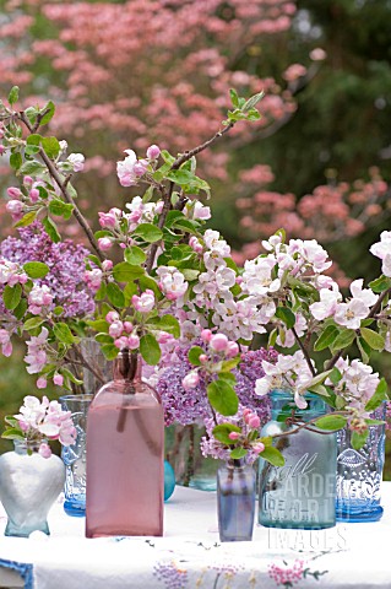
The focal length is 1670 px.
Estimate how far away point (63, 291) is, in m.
2.18
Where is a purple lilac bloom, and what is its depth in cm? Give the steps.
Location: (197, 396)
Edges: (161, 396), (276, 358)
Apparent span = √((276 - 161)² + (396 - 358)²) = 121 px
Real span ≈ 15.6 cm
Distance from the camera = focal length × real span / apparent span = 1670 × 15.6 / 121 = 215.3 cm
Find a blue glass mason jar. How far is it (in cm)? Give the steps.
Location: (299, 470)
Edges: (291, 393), (298, 528)
Apparent span = √((298 - 291)² + (528 - 393)²) = 135 px
Real span ≈ 16.5 cm
Distance from the camera = focal length × real span / apparent span = 1670 × 16.5 / 135 = 204.1 cm
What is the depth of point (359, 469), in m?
2.15
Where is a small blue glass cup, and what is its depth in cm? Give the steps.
Location: (76, 455)
Edges: (74, 515), (77, 395)
Apparent span = √((77 - 74)² + (515 - 395)²) = 120 px
Real span ≈ 15.8 cm
Distance from the camera = focal length × real span / apparent span = 1670 × 15.8 / 120 = 219.9 cm
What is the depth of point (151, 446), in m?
2.00
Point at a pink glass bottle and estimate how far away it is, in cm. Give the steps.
Location: (125, 457)
Edges: (123, 535), (128, 351)
Apparent span = √((128 - 123)² + (535 - 351)²) = 184 px
Real span ≈ 21.9 cm
Distance from the camera = focal length × real span / apparent span = 1670 × 21.9 / 184 = 198.8 cm
